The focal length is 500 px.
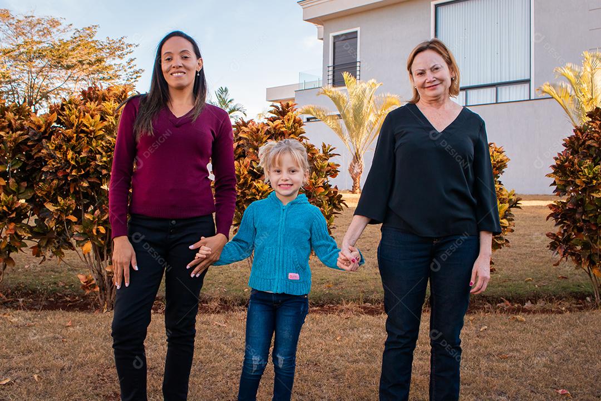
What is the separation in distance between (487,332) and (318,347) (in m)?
1.64

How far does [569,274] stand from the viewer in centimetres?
707

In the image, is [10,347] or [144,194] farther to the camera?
[10,347]

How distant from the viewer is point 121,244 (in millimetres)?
2512

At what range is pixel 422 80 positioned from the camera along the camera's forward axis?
265 cm

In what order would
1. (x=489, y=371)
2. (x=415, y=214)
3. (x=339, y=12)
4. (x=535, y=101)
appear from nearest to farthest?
(x=415, y=214) → (x=489, y=371) → (x=535, y=101) → (x=339, y=12)

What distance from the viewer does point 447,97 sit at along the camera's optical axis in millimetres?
2711

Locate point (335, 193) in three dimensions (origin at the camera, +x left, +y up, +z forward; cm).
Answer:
(-40, 8, 562)

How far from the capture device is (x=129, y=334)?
2.48m

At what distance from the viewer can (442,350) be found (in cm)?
252

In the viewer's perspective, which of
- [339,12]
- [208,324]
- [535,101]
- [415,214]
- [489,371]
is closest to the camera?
[415,214]

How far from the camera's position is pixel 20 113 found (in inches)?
204

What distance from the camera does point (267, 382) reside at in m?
3.57

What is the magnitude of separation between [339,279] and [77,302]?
336 cm

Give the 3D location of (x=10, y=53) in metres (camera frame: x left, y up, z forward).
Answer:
(13.28, 6.72, 23.06)

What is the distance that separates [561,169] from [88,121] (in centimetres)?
496

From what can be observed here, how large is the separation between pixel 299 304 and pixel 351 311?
9.25ft

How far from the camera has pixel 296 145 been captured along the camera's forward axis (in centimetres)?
300

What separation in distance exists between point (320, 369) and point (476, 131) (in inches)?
84.7

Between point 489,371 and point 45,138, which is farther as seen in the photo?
point 45,138

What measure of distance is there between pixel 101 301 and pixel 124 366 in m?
3.13

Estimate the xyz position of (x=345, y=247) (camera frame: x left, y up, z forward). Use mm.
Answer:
(-240, -245, 2658)

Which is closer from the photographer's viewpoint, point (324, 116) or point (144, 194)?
point (144, 194)
